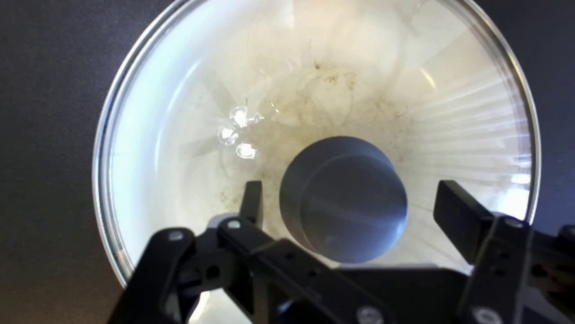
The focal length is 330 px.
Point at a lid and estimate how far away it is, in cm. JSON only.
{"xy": [254, 78], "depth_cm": 25.0}
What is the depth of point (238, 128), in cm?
25.6
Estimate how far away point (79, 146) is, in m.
0.249
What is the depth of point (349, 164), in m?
0.153
